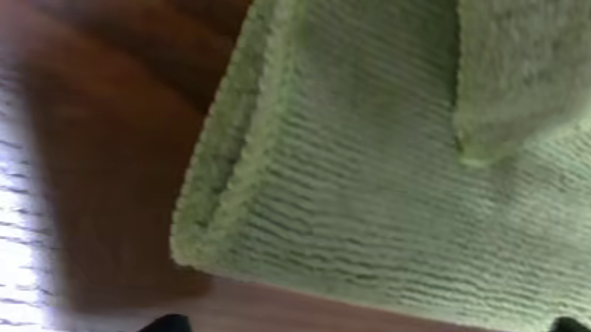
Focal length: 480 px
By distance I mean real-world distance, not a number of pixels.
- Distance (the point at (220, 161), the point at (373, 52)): 0.04 m
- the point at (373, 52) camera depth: 0.10 m
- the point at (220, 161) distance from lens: 0.10 m
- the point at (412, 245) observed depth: 0.10 m
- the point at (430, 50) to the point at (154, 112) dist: 0.06 m
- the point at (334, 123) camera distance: 0.09 m
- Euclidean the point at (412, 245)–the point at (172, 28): 0.07 m
